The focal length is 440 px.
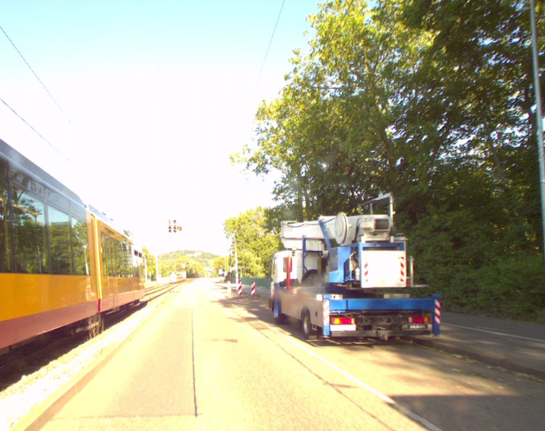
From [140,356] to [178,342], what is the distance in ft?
6.78

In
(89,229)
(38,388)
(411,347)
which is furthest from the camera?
(89,229)

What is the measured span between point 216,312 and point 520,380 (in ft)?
43.8

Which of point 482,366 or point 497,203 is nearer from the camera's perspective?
point 482,366

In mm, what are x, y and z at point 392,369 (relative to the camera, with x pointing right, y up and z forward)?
(1883, -2501, 7449)

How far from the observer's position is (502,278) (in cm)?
1445

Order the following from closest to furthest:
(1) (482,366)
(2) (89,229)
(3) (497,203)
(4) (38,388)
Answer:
(4) (38,388) < (1) (482,366) < (2) (89,229) < (3) (497,203)

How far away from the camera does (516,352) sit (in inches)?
338

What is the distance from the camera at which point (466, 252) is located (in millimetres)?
17727

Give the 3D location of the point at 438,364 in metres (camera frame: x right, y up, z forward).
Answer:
(2.74, -2.55, 7.99)

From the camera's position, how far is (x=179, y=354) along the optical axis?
8272 millimetres

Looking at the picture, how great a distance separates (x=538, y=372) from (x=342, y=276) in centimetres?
385

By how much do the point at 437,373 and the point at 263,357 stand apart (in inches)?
114

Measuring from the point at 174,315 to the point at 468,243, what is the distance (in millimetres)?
12933

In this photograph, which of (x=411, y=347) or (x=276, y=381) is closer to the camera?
(x=276, y=381)

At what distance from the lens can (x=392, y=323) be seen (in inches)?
390

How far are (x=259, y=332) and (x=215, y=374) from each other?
548cm

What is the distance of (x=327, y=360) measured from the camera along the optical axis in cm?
807

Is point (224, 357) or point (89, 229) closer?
point (224, 357)

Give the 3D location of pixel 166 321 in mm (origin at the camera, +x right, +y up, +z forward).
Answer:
(-3782, -3659, 14794)

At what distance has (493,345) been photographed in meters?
9.31

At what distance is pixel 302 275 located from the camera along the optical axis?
1463 centimetres

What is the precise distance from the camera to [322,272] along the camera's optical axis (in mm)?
10311
